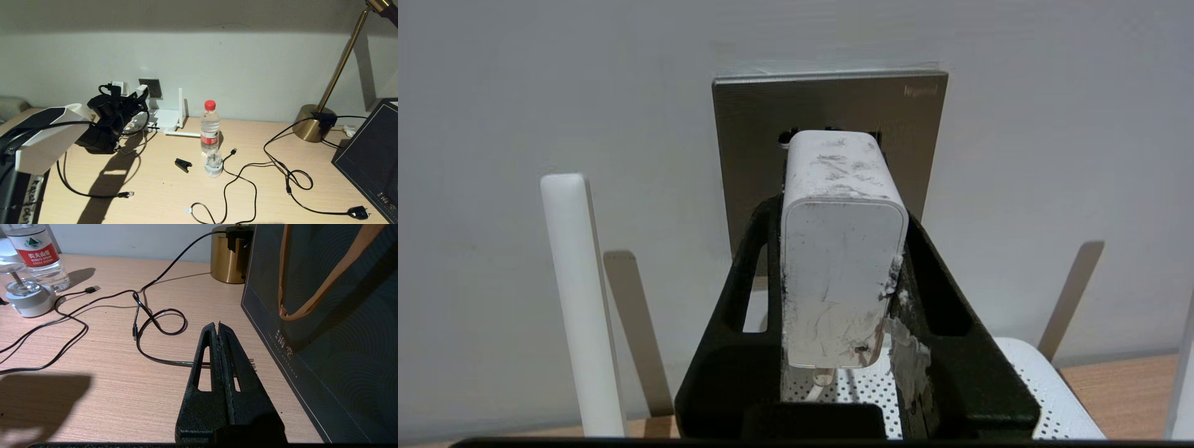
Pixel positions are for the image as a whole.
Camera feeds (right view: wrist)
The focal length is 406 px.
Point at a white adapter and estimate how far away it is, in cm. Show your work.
Position in the image: (840, 262)
Opposite edges: (780, 247), (902, 255)
Size in the image = √((902 − 780)² + (255 − 247)²) = 122 px
Real size ≈ 3.1 cm
Depth = focal length × real size ÷ size in the image = 406 × 3.1 ÷ 122 = 10.3 cm
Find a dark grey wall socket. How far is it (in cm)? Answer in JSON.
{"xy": [745, 130], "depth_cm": 15.6}
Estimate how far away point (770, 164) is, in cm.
16.4
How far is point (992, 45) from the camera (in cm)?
15.8
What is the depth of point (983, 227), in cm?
20.3
